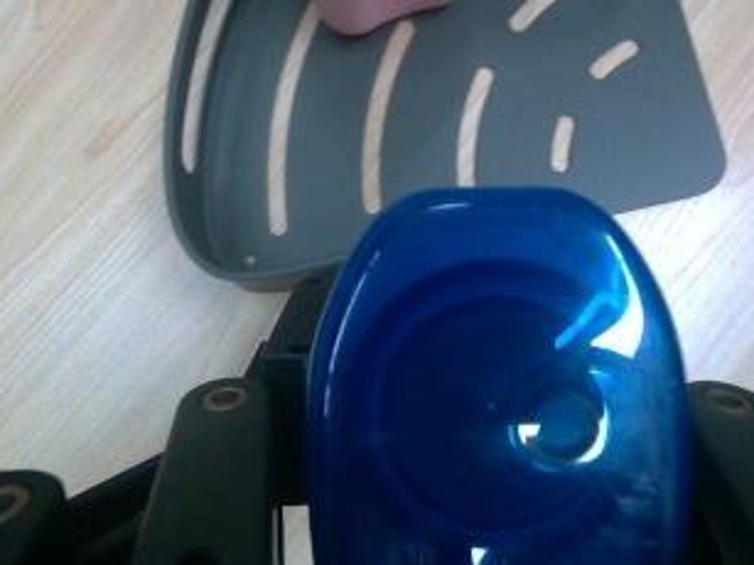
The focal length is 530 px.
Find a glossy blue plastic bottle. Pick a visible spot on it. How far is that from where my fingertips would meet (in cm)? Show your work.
Where the fingertips would meet: pixel (444, 325), depth ~ 11.2 cm
Glossy blue plastic bottle: pixel (497, 404), depth ~ 6.9 cm
Ahead = object depth - fingertip depth = 6.9 - 11.2 = -4.3 cm
Right of the fingertips ~ 0.3 cm
Down from the fingertips ~ 0.8 cm
Distance = sqrt(ahead**2 + right**2 + down**2) = sqrt((-4.3)**2 + 0.3**2 + 0.8**2) = 4.4 cm
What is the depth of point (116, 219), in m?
0.223
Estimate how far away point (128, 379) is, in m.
0.218
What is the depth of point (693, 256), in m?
0.223
